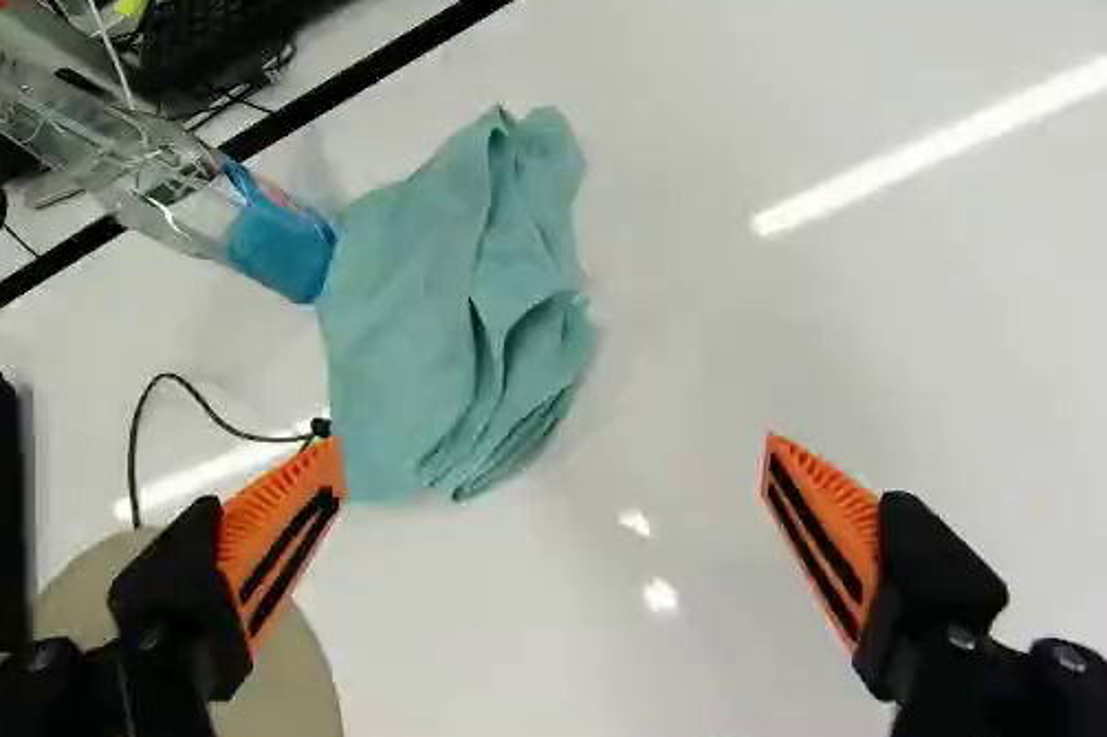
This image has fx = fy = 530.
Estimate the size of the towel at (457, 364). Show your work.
Physical size ~ 24.3 cm
Opposite edges: (444, 142), (466, 500)
Size in pixels = sqrt((466 - 444)**2 + (500 - 142)**2) = 359 px
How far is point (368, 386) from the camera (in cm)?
34.6
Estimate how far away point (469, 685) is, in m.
0.298
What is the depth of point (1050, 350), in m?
0.264
